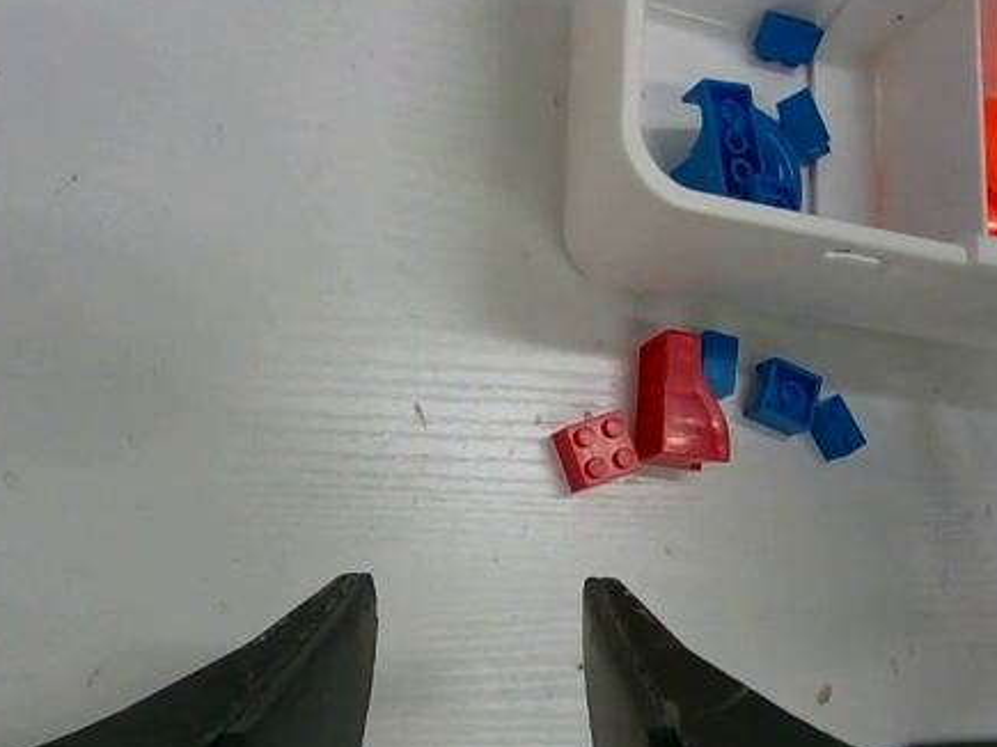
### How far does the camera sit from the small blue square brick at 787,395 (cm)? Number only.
23.5

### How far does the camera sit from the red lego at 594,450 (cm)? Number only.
21.7

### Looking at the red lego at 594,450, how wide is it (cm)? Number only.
1.7

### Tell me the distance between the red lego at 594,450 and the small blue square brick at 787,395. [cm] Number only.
5.7

